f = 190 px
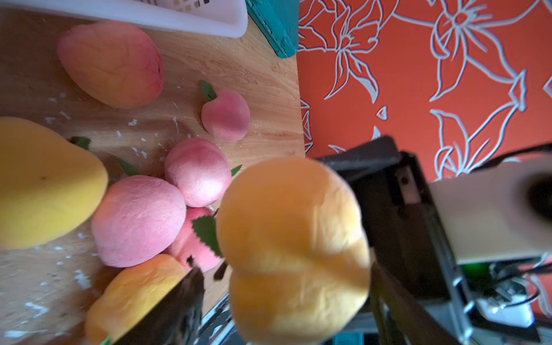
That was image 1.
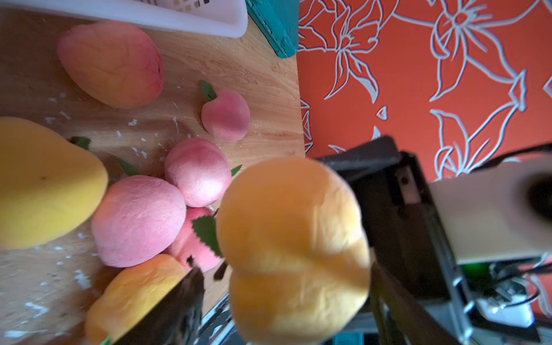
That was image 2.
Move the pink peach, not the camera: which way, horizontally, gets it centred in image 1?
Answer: Right.
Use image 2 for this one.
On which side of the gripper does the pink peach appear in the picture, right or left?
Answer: Left.
